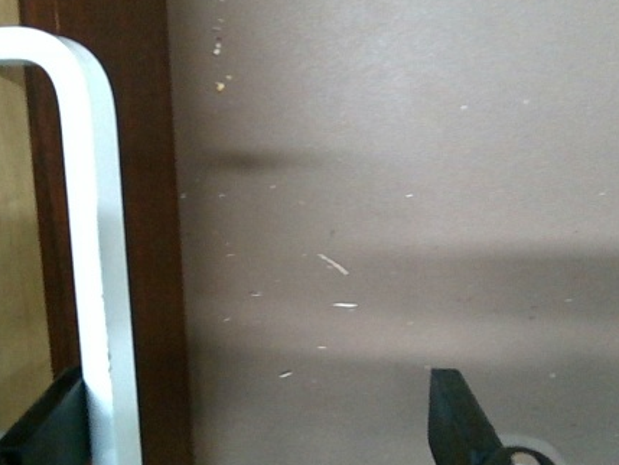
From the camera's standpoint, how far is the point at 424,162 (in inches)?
10.23

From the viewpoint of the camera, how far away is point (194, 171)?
0.939 ft

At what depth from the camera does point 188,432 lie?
0.302 meters

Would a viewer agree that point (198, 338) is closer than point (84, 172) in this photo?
No

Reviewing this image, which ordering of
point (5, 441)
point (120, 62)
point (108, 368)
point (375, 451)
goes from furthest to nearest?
point (375, 451), point (120, 62), point (108, 368), point (5, 441)

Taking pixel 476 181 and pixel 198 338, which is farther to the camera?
pixel 198 338

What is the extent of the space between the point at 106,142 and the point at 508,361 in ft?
0.701

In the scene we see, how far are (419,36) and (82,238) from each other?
18.1 centimetres

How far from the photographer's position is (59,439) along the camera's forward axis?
0.118 meters

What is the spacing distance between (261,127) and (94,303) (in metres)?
0.160

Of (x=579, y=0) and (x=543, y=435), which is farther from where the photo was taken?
(x=543, y=435)

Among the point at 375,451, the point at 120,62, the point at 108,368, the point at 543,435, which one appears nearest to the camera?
the point at 108,368

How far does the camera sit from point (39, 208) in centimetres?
16.6

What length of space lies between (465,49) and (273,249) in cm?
13.1

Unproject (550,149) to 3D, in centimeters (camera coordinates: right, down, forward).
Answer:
(10.6, -3.7, 24.7)

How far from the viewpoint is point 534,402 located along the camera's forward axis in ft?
0.885

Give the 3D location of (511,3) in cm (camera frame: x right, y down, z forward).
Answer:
(8.8, -9.9, 23.9)

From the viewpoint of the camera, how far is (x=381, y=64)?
256 millimetres

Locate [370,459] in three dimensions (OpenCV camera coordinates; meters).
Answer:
(0.031, 0.117, 0.294)

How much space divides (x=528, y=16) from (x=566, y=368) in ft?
0.523

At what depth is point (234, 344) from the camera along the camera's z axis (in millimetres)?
300

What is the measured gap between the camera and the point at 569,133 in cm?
24.4

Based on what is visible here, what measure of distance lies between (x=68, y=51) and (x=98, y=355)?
74 mm
